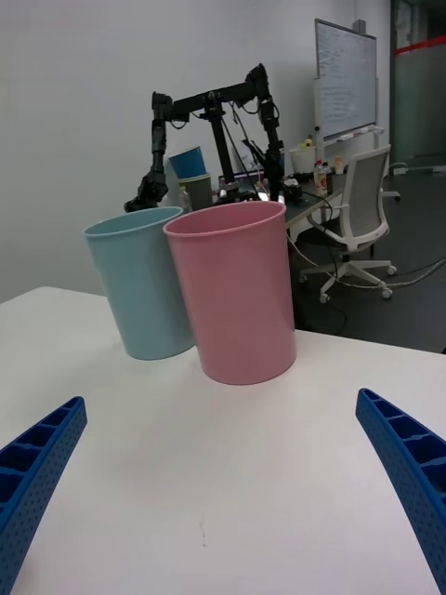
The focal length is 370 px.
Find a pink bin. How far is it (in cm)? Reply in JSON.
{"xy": [235, 289], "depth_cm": 44.5}
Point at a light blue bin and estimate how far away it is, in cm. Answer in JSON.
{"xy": [139, 284], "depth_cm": 55.2}
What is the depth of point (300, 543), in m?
0.303
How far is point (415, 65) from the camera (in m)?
6.031
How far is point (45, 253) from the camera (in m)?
1.621
